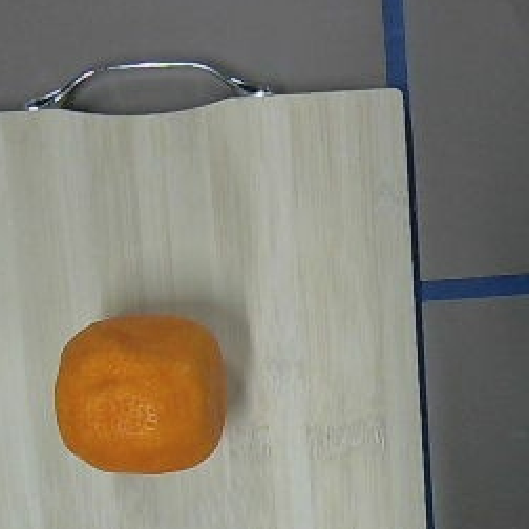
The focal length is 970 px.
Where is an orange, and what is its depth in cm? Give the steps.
Pixel: (139, 393)
Endpoints: (55, 394), (225, 394)
Size in pixels = 225 - 55 = 170 px
Real size ≈ 7.3 cm
Depth = focal length * real size / size in pixels = 970 * 7.3 / 170 = 41.7 cm
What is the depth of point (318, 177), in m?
0.454
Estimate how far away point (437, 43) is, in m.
0.453
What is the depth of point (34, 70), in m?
0.457
